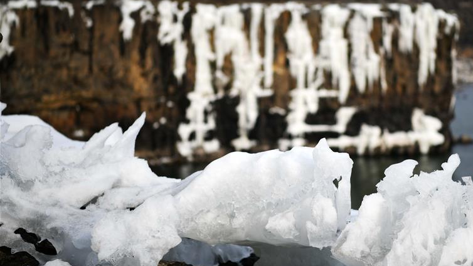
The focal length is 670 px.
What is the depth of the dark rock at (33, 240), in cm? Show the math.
Opposite edges: (14, 231), (56, 252)
Real size: about 28.4 cm
Size in pixels = sqrt((56 - 14)^2 + (252 - 231)^2) = 47 px
Distance from the camera = focal length * real size / size in pixels = 670 * 28.4 / 47 = 404.9 cm
